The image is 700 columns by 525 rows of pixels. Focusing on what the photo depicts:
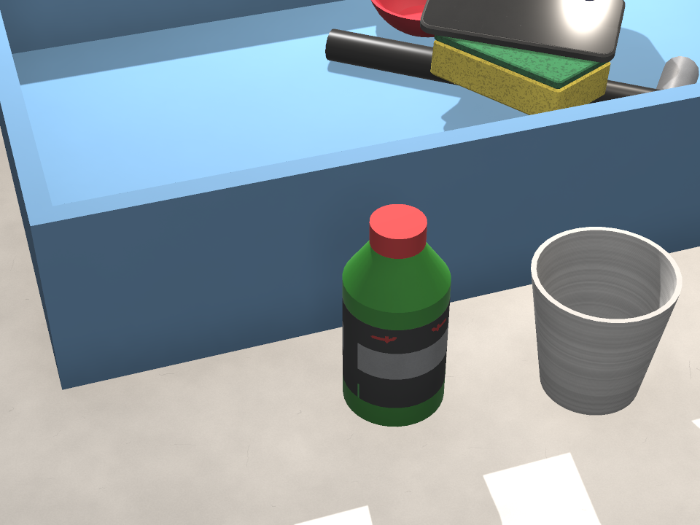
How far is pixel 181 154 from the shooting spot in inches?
37.14

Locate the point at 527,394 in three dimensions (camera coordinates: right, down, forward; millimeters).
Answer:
(102, 76, 762)

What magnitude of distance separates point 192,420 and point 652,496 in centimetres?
25.6

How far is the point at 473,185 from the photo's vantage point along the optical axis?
77.0 cm

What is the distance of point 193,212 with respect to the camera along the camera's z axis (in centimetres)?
71.7

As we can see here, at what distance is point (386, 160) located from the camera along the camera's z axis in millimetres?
738

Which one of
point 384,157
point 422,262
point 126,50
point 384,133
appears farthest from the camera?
point 126,50

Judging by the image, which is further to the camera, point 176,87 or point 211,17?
point 211,17

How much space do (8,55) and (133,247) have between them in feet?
0.608

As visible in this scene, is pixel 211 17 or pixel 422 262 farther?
pixel 211 17

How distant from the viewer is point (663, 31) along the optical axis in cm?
107.8

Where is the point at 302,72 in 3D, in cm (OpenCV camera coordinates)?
(-3.7, -14.8, 102.9)

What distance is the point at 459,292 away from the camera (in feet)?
2.693

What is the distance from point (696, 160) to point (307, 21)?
395 millimetres

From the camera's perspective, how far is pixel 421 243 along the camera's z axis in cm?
68.4

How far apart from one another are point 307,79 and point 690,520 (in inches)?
18.92

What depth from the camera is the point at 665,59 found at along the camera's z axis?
1.044 metres

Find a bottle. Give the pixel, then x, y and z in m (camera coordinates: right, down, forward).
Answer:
(395,321), at (0.024, 0.031, 0.692)
